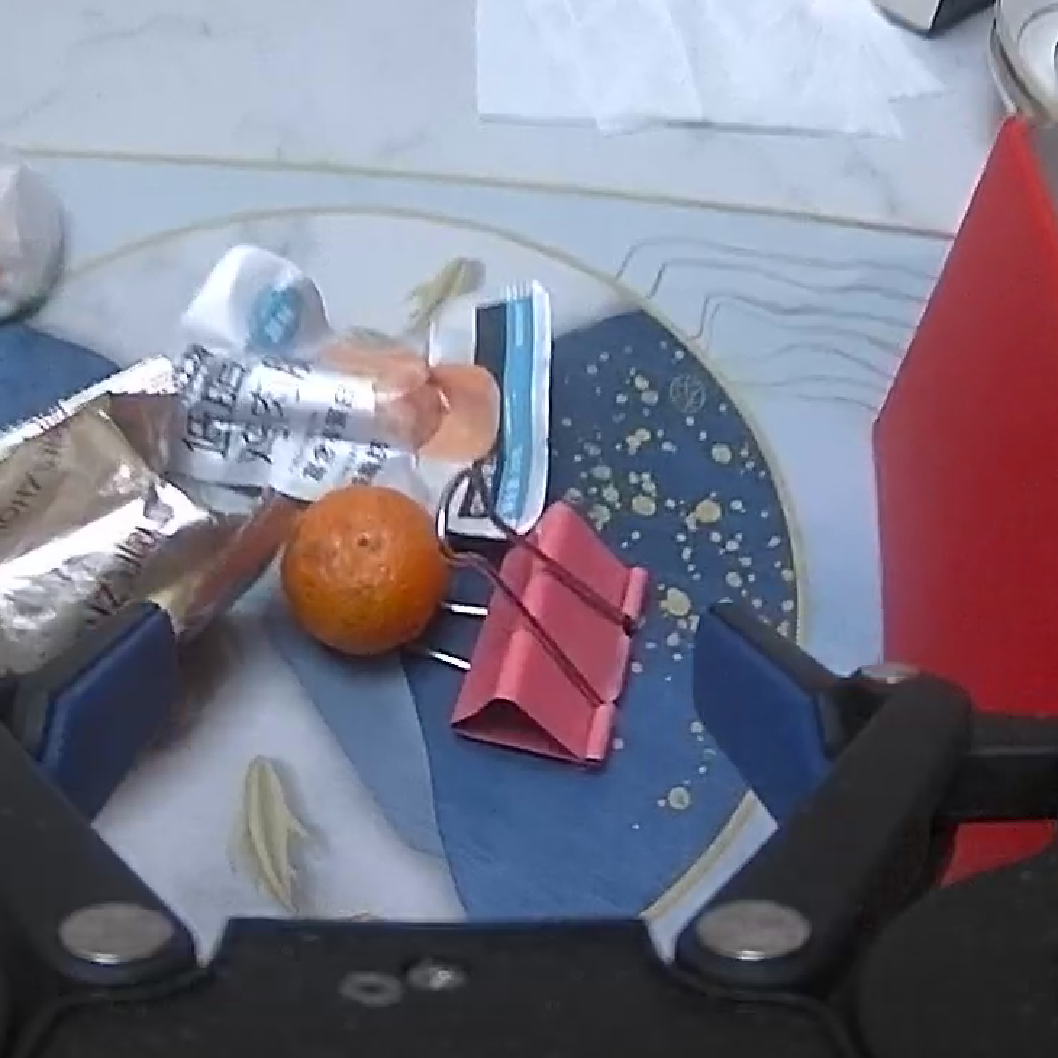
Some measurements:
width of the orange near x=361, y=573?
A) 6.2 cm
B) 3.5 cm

B

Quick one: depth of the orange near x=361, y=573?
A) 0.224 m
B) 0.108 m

A

